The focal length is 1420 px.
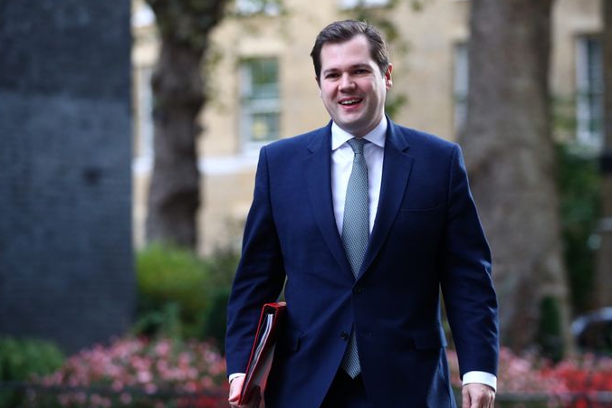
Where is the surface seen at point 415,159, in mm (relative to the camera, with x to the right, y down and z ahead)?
(362, -147, 4704)

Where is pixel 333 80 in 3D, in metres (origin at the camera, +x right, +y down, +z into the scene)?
(0.09, -0.40, 4.57)

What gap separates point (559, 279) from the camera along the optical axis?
19.1 metres

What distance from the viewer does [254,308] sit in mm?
4708

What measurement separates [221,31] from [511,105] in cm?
2216

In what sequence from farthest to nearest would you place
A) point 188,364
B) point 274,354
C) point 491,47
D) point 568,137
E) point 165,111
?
point 568,137 → point 165,111 → point 491,47 → point 188,364 → point 274,354

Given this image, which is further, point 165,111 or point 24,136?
point 165,111

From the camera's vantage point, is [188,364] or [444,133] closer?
[188,364]

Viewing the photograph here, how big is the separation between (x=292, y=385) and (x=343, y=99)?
3.10 feet

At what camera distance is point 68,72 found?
18.0 metres

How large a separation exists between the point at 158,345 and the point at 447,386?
1226 cm

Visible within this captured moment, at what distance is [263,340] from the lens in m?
4.59

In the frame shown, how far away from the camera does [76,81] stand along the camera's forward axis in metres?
18.1

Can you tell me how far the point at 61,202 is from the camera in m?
17.8

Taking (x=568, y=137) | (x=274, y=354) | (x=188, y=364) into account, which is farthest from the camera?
(x=568, y=137)

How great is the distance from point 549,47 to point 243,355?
15.3 metres

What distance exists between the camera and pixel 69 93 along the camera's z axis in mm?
18002

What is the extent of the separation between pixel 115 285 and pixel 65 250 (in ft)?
3.23

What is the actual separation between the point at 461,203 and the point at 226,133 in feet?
114

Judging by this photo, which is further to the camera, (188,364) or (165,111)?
(165,111)

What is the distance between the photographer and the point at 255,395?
462cm

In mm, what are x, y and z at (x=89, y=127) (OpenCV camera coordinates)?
(-2772, -984, 18138)

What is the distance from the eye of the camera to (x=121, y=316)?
736 inches
